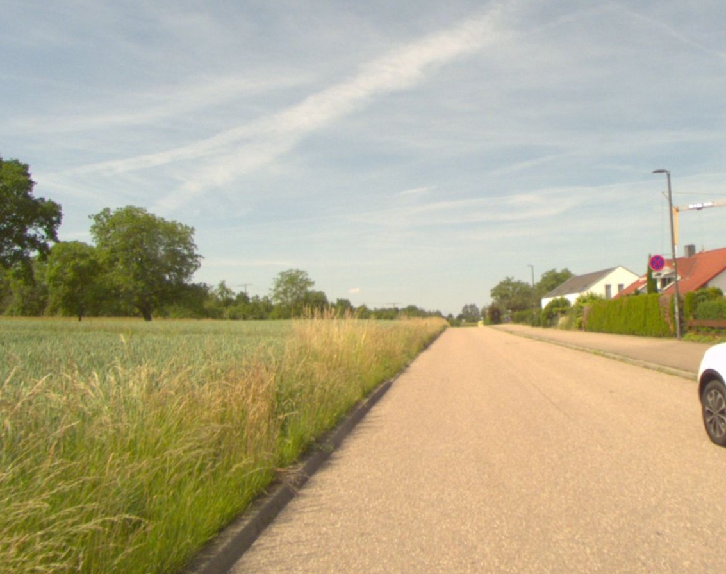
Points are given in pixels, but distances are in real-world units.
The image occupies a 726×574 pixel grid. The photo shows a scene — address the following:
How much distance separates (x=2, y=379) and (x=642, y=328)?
75.6 feet

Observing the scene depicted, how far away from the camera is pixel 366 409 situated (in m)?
9.47

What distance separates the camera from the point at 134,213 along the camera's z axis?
7769 centimetres

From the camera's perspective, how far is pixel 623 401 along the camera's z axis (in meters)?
9.33

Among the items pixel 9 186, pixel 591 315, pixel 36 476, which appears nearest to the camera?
pixel 36 476

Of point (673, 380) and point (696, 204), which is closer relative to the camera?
point (673, 380)

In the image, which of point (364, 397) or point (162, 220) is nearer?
point (364, 397)

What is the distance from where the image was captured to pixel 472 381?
44.6 ft

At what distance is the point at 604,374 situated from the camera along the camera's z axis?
13.4m

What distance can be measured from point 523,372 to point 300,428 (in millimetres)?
9828

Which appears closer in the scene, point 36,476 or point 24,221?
point 36,476

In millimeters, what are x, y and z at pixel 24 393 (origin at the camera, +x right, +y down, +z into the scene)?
(-3609, 1191, 7040)

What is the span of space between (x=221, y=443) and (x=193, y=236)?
8007 centimetres

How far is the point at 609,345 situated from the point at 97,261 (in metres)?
70.1

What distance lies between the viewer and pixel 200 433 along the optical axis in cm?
512

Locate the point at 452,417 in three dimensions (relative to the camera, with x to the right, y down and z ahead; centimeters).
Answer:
(147, 205, 896)

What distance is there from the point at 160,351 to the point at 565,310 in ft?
132

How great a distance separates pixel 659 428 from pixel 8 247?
8714 centimetres

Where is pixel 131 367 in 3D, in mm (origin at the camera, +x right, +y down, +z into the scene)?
(-3106, 1147, 8707)

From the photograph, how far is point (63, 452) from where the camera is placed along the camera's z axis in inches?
165

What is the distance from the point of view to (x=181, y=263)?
8434cm

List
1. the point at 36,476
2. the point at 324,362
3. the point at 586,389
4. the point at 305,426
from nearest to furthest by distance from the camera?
the point at 36,476, the point at 305,426, the point at 324,362, the point at 586,389

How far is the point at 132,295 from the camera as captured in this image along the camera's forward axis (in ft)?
255
